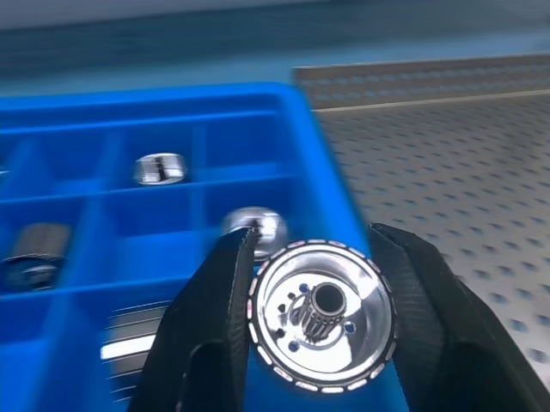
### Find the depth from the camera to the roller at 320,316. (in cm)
About 8 cm.

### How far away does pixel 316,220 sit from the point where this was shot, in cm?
About 14 cm.

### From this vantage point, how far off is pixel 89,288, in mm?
About 129 mm.

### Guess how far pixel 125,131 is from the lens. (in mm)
About 197 mm.

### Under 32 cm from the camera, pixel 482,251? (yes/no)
Yes.

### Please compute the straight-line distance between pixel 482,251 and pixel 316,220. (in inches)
About 5 in.

